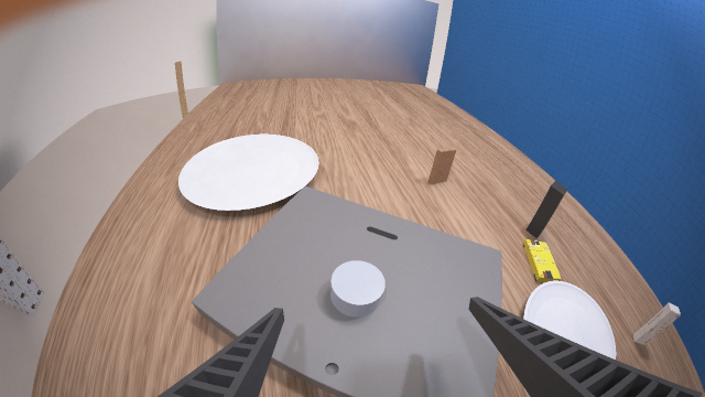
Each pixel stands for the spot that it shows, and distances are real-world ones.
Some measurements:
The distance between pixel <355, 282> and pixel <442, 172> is 22 cm.
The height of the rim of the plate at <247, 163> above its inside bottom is 1 cm.
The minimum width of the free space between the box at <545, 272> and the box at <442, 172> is 14 cm.
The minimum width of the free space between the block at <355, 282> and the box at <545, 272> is 5 cm.
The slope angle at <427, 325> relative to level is 0°.
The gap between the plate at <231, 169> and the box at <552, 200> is 27 cm.
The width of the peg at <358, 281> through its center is 4 cm.
